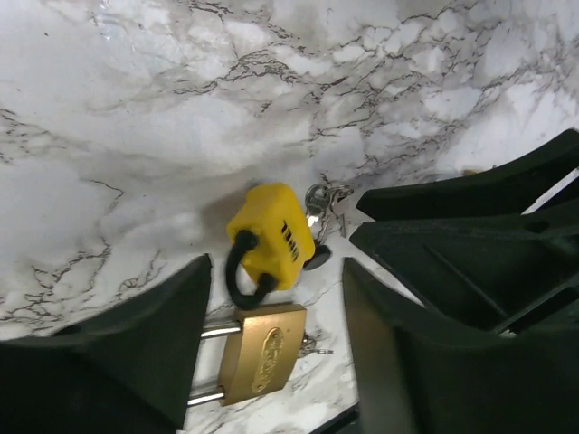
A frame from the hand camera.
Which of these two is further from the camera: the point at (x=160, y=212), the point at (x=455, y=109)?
point at (x=455, y=109)
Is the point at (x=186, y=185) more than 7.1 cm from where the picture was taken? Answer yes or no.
yes
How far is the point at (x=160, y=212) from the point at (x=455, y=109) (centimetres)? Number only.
24.5
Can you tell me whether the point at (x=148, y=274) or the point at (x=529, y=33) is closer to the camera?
point at (x=148, y=274)
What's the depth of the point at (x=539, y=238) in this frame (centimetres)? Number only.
14.6
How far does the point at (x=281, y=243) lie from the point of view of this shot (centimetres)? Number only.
17.8
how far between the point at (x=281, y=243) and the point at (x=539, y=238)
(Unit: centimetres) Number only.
11.3
